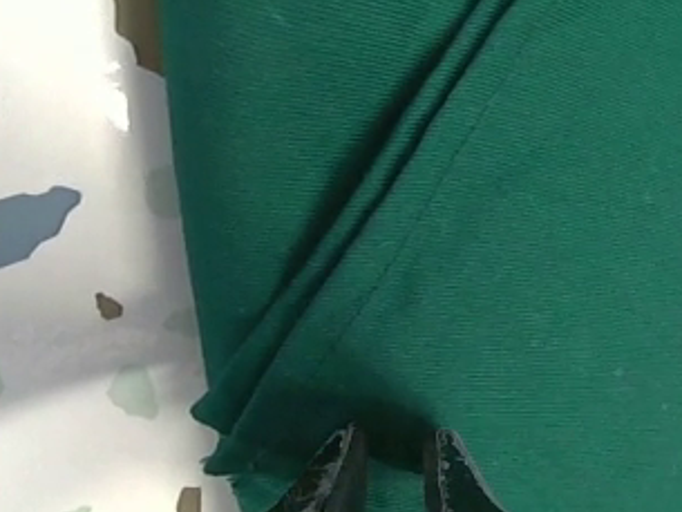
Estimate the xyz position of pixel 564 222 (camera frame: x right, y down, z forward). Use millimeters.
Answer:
(43, -6, 164)

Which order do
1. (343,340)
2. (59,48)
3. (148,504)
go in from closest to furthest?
1. (59,48)
2. (343,340)
3. (148,504)

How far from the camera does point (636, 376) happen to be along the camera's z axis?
191 millimetres

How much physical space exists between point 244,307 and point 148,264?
1.9 centimetres

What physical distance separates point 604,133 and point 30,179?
0.101 metres

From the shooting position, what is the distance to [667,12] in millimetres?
161

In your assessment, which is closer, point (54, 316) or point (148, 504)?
point (54, 316)

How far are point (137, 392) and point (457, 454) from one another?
6.4cm

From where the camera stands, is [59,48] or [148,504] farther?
[148,504]

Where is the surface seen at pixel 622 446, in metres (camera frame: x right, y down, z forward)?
(0.066, 0.045, 0.197)

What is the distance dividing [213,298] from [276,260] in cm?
1.2

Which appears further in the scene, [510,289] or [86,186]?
[510,289]

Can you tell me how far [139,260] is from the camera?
0.488 ft

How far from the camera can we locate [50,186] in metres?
0.136

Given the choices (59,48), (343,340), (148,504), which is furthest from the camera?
(148,504)

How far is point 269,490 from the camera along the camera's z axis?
15.8cm

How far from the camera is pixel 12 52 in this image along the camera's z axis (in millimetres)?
124

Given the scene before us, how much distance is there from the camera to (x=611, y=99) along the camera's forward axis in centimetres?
16.1

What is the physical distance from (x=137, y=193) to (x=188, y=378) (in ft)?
0.131

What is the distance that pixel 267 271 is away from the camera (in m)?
0.142

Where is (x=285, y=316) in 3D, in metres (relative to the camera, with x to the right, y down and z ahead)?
(-0.009, 0.010, 0.144)

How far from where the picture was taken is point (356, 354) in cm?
15.0
